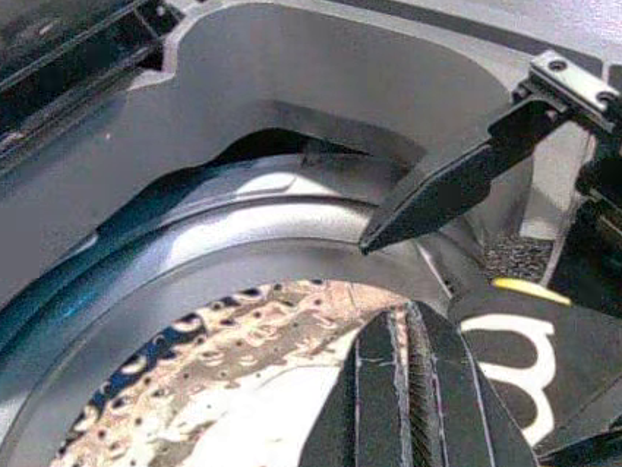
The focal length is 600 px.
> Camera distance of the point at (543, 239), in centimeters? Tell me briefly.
Estimated at 22.4 centimeters.
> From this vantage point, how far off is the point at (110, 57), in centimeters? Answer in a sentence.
It's roughly 35.4 centimeters from the lens.
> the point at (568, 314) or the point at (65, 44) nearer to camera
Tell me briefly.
The point at (568, 314).
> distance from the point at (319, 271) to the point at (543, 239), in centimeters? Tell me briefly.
27.3 centimeters
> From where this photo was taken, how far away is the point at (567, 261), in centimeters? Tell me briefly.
Roughly 17.8 centimeters from the viewpoint.
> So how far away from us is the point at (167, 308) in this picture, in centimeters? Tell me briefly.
Somewhere near 47.2 centimeters.
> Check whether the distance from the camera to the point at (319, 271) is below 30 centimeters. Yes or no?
no
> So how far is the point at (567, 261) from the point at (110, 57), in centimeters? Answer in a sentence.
It's about 28.6 centimeters.
